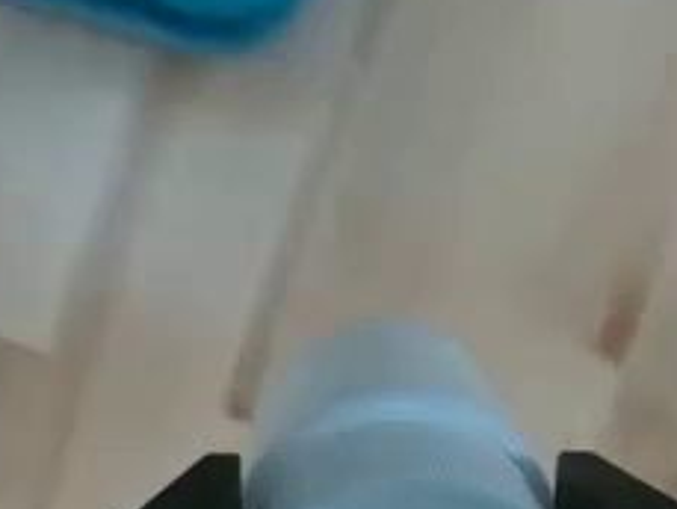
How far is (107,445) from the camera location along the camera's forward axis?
22.5cm

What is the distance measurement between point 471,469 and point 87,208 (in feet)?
0.51

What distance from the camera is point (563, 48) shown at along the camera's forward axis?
0.760 feet

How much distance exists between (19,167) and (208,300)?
0.05 m

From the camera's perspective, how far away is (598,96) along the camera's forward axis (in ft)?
0.76

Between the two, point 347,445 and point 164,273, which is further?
point 164,273

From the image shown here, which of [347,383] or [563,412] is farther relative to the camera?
[563,412]

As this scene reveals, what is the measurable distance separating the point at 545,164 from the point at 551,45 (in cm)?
2.8

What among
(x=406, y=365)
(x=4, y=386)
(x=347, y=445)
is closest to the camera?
(x=347, y=445)

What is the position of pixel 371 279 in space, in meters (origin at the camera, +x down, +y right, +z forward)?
(0.006, 0.008, 0.229)

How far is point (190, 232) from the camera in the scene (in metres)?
0.23

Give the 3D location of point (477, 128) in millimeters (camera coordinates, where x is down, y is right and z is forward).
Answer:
(-29, 33, 230)

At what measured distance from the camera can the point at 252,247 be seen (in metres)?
0.23

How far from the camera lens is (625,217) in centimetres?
23.3

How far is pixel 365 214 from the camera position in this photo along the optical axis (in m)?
0.23

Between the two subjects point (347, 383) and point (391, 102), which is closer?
point (347, 383)

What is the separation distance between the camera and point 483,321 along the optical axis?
9.08 inches

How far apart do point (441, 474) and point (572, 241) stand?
15.4 centimetres

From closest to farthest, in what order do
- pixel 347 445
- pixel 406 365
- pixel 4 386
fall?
pixel 347 445, pixel 406 365, pixel 4 386

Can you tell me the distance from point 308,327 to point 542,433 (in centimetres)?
6.3

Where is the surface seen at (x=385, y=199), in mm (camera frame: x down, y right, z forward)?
(-13, 11, 229)

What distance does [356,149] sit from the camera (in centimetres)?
22.9

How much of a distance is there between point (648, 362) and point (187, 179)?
0.392 ft
